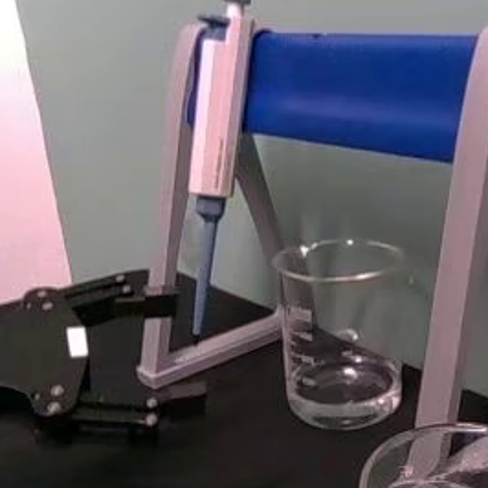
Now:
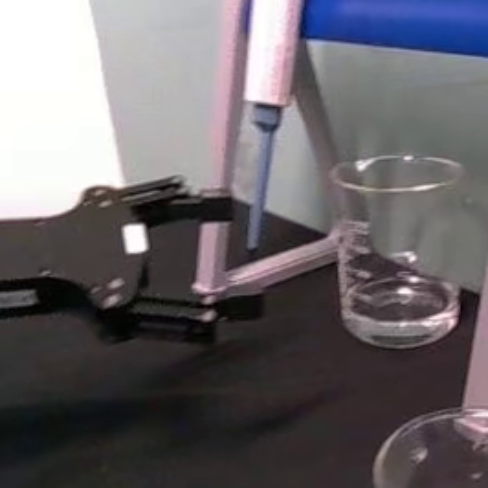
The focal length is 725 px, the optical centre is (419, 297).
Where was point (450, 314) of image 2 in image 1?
[394, 393]
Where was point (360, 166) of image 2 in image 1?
[304, 249]
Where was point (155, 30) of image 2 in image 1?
[99, 109]
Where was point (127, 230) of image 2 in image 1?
[70, 333]
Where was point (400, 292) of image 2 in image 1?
[345, 372]
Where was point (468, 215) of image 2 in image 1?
[409, 296]
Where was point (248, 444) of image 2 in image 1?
out of view
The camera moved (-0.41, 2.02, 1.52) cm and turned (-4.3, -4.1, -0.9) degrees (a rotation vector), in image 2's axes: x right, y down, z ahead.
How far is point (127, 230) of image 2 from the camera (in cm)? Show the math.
Match in image 1: (70, 333)
Lens distortion: small
Without the rotation = (70, 333) rotated by (4.3, 4.1, 0.9) degrees = (132, 273)
Disparity in y = 273 - 230 = 43 px
Pixels from centre = 273 - 297 = -24 px
Depth = (focal length * move down - pixels from centre * move ahead) / disparity = (725 * 2.02 - (-24) * 1.52) / 43 = (1464.5 - (-36.48)) / 43 = 1500.98 / 43 = 34.9 cm
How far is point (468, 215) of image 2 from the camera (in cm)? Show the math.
Match in image 1: (409, 296)
Lens distortion: small
Without the rotation = (409, 296) rotated by (4.3, 4.1, 0.9) degrees = (461, 242)
Disparity in y = 242 - 215 = 27 px
Pixels from centre = 242 - 297 = -55 px
Depth = (focal length * move down - pixels from centre * move ahead) / disparity = (725 * 2.02 - (-55) * 1.52) / 27 = (1464.5 - (-83.6)) / 27 = 1548.1 / 27 = 57.3 cm
